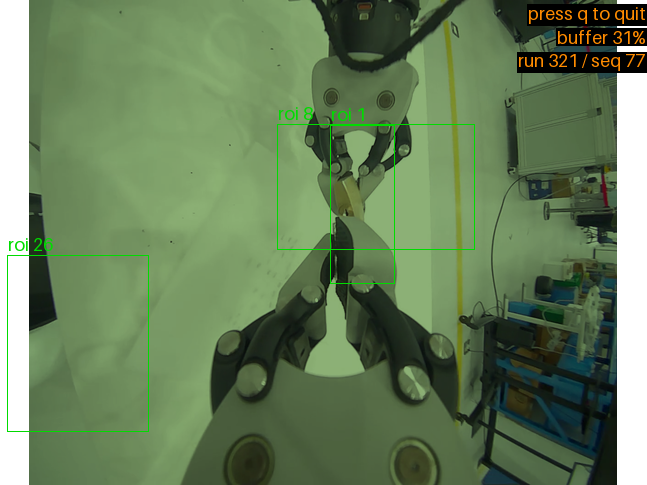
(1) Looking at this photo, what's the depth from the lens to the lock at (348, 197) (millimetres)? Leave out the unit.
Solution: 161
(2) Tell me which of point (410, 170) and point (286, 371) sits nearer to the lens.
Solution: point (286, 371)
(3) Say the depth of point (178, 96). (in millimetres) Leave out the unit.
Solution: 242
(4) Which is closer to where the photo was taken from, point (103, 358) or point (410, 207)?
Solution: point (103, 358)
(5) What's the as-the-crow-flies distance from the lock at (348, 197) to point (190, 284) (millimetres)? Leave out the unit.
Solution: 218
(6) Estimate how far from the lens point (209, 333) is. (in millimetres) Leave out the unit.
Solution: 261
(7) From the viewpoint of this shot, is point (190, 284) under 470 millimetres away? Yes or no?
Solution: Yes.
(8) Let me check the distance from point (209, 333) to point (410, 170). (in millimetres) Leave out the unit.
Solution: 455
